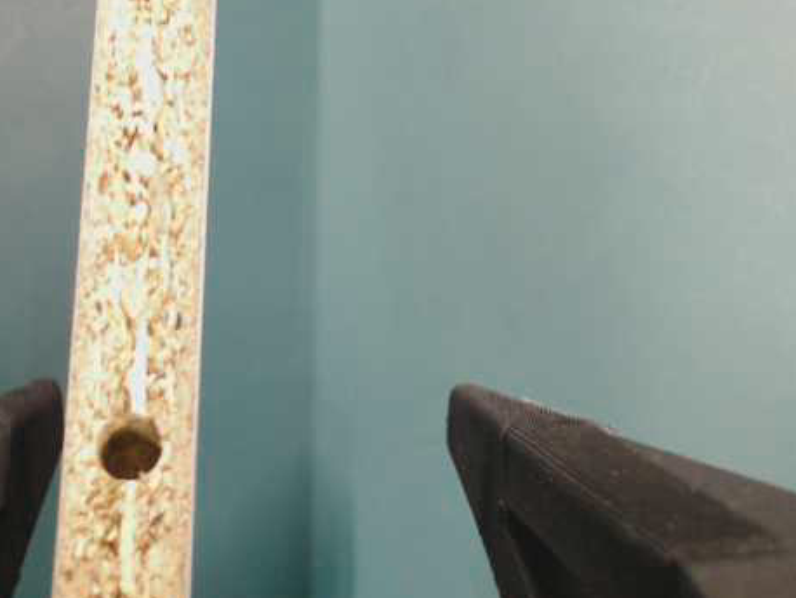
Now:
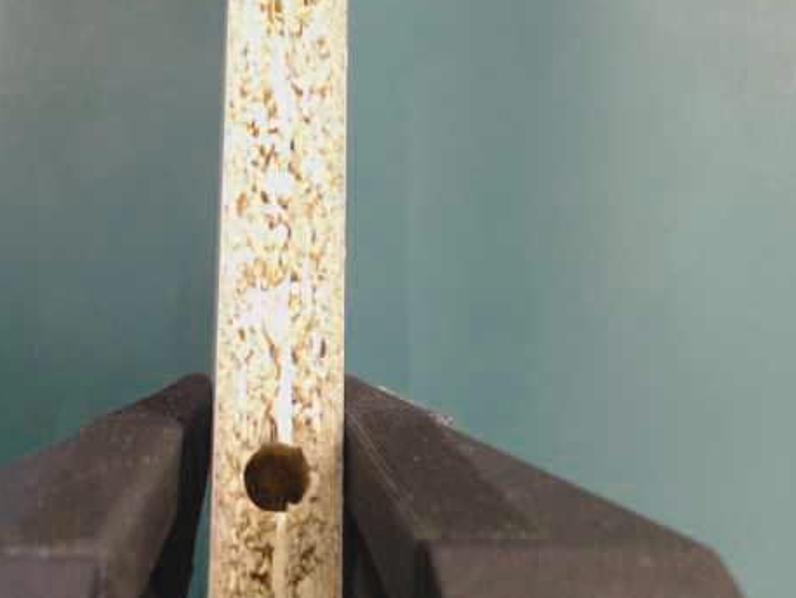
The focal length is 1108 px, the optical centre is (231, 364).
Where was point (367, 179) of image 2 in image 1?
[288, 179]
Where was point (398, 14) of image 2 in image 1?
[315, 21]
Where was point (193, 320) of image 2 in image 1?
hidden
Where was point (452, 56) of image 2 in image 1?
[368, 59]
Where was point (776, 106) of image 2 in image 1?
[686, 98]
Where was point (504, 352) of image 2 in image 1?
[427, 341]
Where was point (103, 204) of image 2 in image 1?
[29, 209]
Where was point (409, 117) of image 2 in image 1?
[327, 118]
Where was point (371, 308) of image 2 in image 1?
[294, 303]
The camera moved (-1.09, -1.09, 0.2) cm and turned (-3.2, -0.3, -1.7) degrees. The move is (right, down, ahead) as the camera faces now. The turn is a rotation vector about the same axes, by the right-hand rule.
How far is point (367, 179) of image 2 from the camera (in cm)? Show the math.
In image 1: (288, 179)
Lens distortion: small
Corrected for the turn = (288, 179) rotated by (3.2, 0.3, 1.7) degrees = (301, 117)
Shift in x = 301 − 367 = -66 px
Pixels from centre = 301 − 231 = 70 px
Depth = (focal length × move right − pixels from centre × move ahead) / shift = (1108 × (-1.09) − 70 × 0.2) / (-66) = (-1207.72 − 14) / (-66) = -1221.72 / (-66) = 18.5 cm
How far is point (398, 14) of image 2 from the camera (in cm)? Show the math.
In image 1: (315, 21)
Lens distortion: small
Corrected for the turn = (315, 21) rotated by (3.2, 0.3, 1.7) degrees = (334, -45)
Shift in x = 334 − 398 = -64 px
Pixels from centre = 334 − 231 = 103 px
Depth = (focal length × move right − pixels from centre × move ahead) / shift = (1108 × (-1.09) − 103 × 0.2) / (-64) = (-1207.72 − 20.6) / (-64) = -1228.32 / (-64) = 19.2 cm
